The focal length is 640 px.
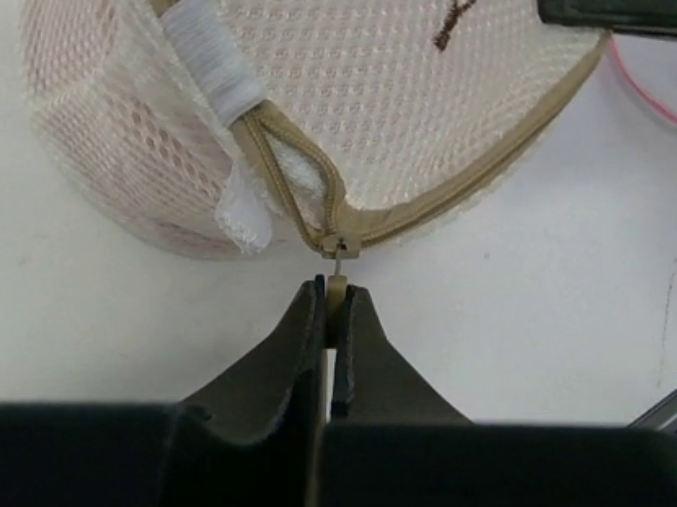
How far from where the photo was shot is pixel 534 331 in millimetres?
376

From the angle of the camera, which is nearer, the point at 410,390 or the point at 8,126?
the point at 410,390

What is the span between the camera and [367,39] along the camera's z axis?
5.58 inches

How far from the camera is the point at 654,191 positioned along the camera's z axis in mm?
458

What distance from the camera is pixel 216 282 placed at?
0.279 metres

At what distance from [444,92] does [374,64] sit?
2.5 cm

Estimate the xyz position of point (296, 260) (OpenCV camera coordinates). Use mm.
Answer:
(-20, 3, 301)

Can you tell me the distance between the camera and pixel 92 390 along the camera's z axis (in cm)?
24.9

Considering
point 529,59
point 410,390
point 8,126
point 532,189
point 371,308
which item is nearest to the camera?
point 410,390

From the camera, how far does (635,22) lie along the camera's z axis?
0.195 meters

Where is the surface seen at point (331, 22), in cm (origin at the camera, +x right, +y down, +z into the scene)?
(-0.1, -5.0, 13.5)

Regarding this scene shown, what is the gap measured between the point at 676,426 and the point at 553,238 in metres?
0.161

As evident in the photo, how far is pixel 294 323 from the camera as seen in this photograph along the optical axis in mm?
116

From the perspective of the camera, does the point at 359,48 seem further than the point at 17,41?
No

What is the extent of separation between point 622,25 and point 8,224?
0.226 metres

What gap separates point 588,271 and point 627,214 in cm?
6.3

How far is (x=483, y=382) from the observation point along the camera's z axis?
0.351m

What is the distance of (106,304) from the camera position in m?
0.255

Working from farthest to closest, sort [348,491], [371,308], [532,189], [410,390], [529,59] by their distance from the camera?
[532,189] → [529,59] → [371,308] → [410,390] → [348,491]

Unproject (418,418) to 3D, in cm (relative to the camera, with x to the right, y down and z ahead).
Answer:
(1.0, 2.0, 7.9)

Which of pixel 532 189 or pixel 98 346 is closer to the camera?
pixel 98 346

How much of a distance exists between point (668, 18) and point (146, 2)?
0.162 m

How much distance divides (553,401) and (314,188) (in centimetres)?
29.6
